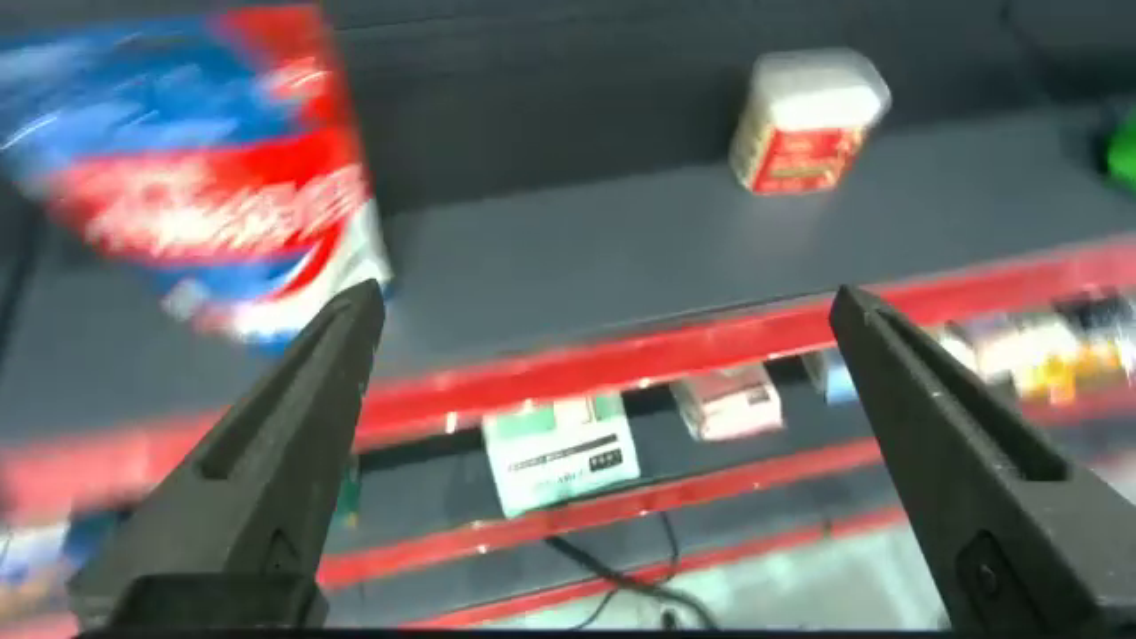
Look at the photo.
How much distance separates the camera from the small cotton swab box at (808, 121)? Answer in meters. 0.386 m
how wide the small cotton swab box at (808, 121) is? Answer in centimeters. 8.6 cm
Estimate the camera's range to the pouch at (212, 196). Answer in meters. 0.288 m
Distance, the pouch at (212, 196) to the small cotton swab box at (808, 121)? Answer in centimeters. 35.8 cm
